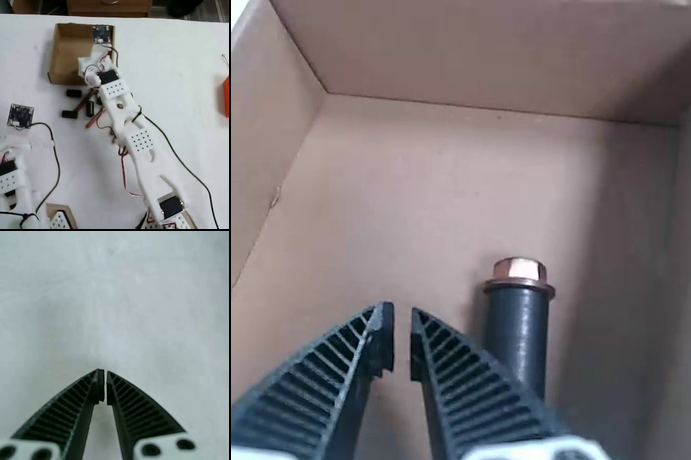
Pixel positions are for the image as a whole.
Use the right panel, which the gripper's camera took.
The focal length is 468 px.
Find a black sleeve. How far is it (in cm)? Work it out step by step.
Position in the image: (522, 355)
Edges: (482, 341), (547, 344)
Span in pixels = sqrt((547 - 482)**2 + (344 - 341)**2) = 65 px
Real span ~ 2.0 cm
Depth = focal length * real span / span in pixels = 468 * 2.0 / 65 = 14.4 cm
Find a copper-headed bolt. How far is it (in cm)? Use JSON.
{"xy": [518, 273], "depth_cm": 15.4}
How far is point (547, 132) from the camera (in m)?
0.20
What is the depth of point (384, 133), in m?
0.21
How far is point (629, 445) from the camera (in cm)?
14.5
